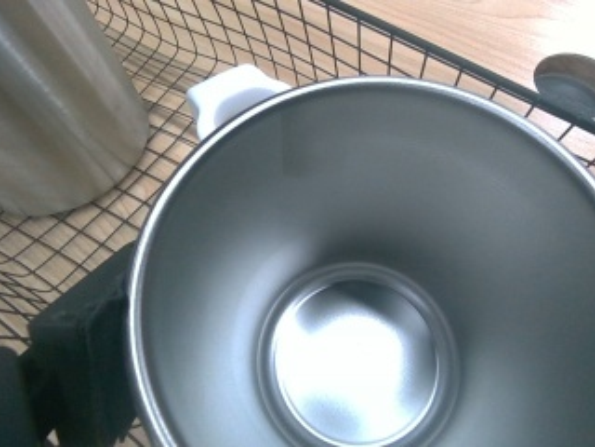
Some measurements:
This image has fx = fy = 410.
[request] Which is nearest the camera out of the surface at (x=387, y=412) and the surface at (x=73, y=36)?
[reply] the surface at (x=387, y=412)
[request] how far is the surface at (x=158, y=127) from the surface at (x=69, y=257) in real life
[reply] 3.0 inches
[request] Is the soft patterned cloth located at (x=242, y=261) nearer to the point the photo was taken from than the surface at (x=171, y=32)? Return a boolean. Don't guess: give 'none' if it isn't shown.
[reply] none
